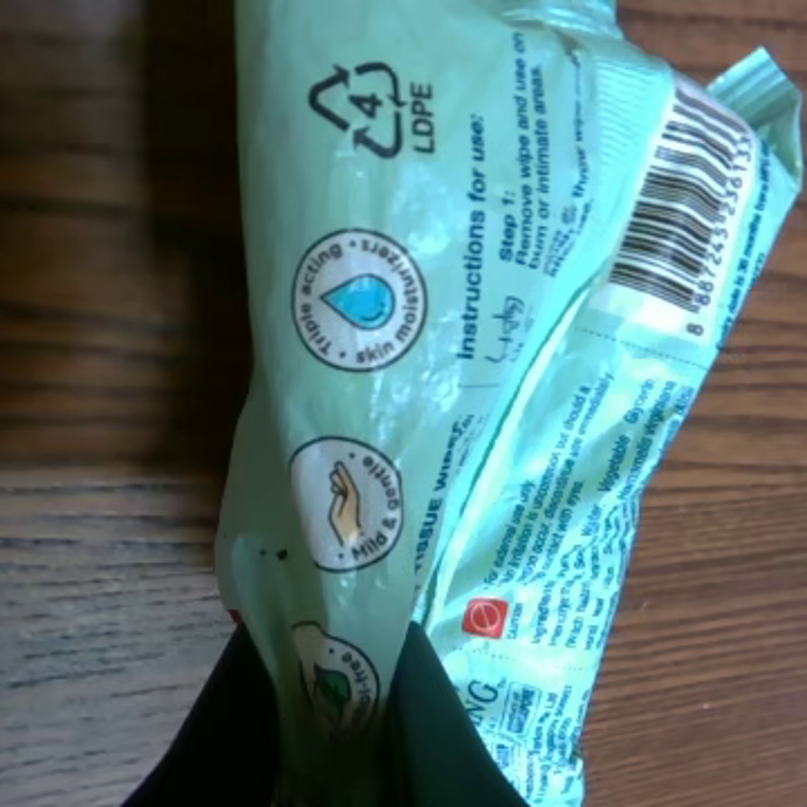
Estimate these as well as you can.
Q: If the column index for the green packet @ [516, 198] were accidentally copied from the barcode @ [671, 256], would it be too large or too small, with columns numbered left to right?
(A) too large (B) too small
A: (A)
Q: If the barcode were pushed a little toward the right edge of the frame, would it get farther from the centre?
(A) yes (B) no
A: (A)
